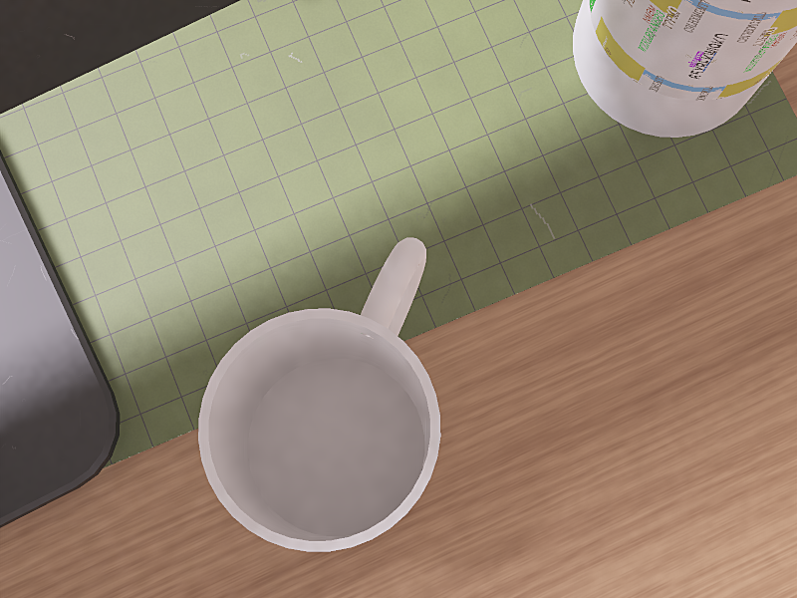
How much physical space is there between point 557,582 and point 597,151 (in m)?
0.17

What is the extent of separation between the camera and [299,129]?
1.453ft

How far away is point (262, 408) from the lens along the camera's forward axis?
418 mm

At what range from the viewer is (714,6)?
0.33 m

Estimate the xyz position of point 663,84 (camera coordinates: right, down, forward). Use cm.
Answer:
(9.3, -7.5, 39.5)

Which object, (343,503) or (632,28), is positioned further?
(343,503)

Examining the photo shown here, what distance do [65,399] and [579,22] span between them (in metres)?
0.24

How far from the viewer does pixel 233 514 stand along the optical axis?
0.33 m

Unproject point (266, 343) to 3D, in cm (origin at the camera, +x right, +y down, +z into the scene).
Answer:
(-4.1, 1.4, 35.1)

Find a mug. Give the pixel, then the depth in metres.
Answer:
[325,420], 0.417 metres

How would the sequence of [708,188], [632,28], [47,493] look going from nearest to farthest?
1. [632,28]
2. [47,493]
3. [708,188]

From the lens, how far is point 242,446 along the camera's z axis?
0.40 m

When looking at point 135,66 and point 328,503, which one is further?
point 135,66

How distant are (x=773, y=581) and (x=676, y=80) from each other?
0.18m

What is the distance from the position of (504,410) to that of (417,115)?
12.0cm

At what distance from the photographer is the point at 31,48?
282mm

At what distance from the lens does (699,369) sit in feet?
1.40

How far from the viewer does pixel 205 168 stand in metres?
0.44
